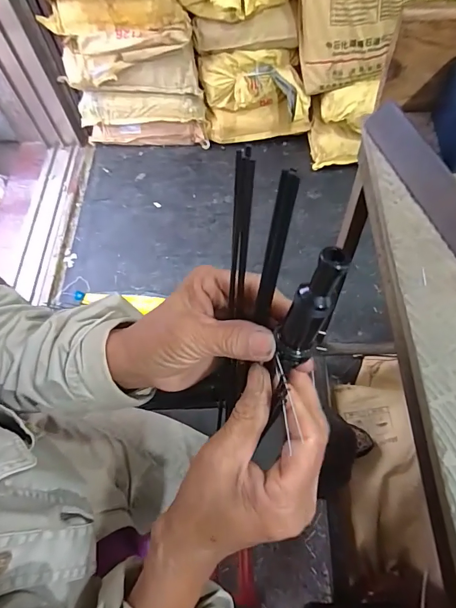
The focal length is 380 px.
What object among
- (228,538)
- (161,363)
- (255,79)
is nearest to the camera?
(228,538)

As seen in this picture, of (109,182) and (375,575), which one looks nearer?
(375,575)

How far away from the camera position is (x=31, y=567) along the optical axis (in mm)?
240

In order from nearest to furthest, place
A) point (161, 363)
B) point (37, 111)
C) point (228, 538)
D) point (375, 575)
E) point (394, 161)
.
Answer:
point (228, 538)
point (161, 363)
point (394, 161)
point (375, 575)
point (37, 111)

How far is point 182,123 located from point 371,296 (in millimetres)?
1011

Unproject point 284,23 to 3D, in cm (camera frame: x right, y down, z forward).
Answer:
(19.3, -92.1, 129.5)

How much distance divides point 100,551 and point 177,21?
4.939 ft

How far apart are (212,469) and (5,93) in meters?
1.866

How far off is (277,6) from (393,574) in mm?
1652

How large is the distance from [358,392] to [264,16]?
1.244 metres

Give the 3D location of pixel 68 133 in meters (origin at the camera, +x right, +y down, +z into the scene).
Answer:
(-0.659, -0.706, 1.674)

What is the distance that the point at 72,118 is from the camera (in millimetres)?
1594

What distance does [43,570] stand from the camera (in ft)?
0.803

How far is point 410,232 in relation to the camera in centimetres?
34.5

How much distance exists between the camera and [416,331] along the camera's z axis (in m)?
0.299

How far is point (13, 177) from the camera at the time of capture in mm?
1714

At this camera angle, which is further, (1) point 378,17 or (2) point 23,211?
(2) point 23,211

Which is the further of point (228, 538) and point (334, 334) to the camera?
point (334, 334)

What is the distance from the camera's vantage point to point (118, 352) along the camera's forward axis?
0.245m

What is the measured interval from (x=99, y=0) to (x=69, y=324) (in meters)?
1.425

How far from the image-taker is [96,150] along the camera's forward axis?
5.506 ft

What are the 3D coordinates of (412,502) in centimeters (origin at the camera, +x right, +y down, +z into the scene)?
(41.6, 44.8, 81.1)

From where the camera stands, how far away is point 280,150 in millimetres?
1581
